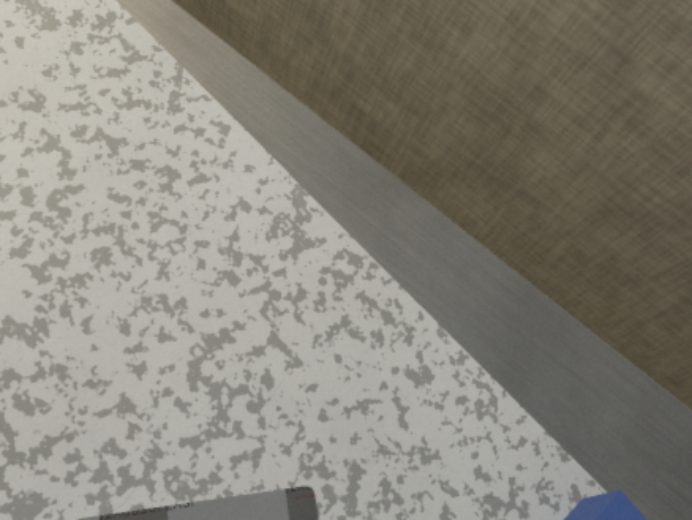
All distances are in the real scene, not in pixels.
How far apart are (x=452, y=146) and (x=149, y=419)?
0.626 metres

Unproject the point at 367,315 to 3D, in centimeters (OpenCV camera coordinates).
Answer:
(0.9, 2.3, 33.6)

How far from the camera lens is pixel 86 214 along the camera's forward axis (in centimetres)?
32.3

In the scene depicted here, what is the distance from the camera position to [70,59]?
1.136 ft

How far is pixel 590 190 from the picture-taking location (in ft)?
2.603

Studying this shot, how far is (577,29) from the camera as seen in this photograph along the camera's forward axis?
0.668 m

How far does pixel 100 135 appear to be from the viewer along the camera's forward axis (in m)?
0.337

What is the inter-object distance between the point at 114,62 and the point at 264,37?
0.604m

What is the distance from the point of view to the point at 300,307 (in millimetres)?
330

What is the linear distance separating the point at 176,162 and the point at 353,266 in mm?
85

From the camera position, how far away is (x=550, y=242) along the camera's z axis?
0.888 meters

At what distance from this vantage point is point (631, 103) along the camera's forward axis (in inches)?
27.14

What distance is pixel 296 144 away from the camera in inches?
14.09

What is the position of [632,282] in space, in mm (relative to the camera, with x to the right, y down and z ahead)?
(297, 23, 853)

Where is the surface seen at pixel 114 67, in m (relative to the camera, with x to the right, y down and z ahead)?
(-0.098, -0.082, 0.350)
